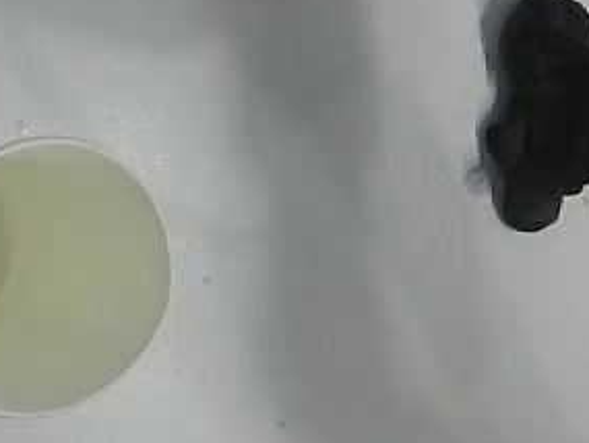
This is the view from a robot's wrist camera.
How far away from the viewer does point (451, 344) sit?
Options: 738 mm | 312 mm | 203 mm | 480 mm
480 mm
How far would I have to move to get from point (583, 294) to point (451, 344) in a straight line?
Options: 245 mm | 101 mm | 157 mm | 381 mm
101 mm
What's the depth of point (265, 119) in this frame?
Options: 1332 mm | 400 mm | 730 mm
400 mm
Checking: how far is point (230, 222) from point (530, 292)?
Options: 281 mm | 187 mm
187 mm
Tell me the distance from the viewpoint to point (162, 352).
Options: 377 mm | 702 mm
377 mm
closer to camera: point (583, 294) or point (230, 222)?
Options: point (230, 222) | point (583, 294)
point (230, 222)
How far is point (162, 352) to point (222, 410)?
Options: 12 mm | 18 mm | 37 mm | 25 mm
37 mm
What's the camera depth reading for point (222, 410)?
Options: 117 mm | 216 mm | 396 mm
396 mm
